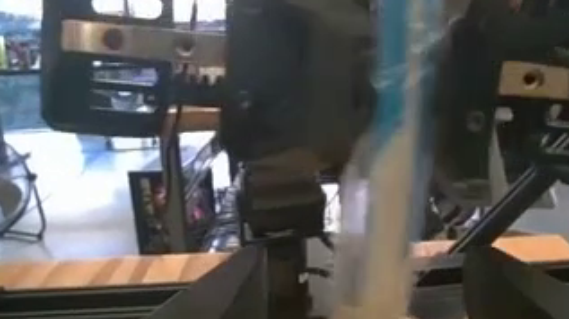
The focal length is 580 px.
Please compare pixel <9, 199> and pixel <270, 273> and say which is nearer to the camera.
pixel <270, 273>
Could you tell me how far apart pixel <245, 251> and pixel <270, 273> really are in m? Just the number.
0.50
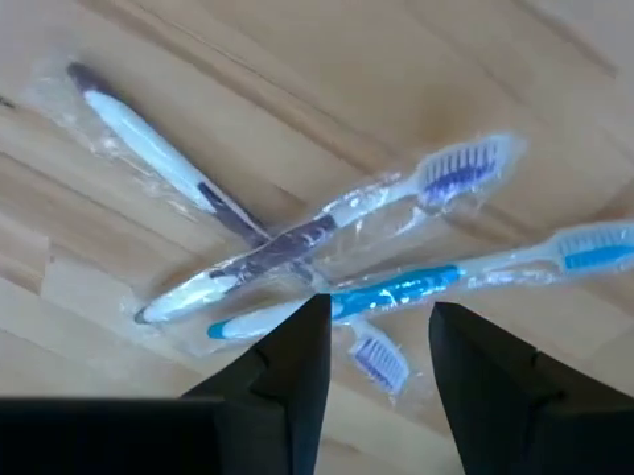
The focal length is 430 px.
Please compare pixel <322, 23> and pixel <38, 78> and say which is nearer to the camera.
pixel <322, 23>
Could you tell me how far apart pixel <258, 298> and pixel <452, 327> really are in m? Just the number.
0.13
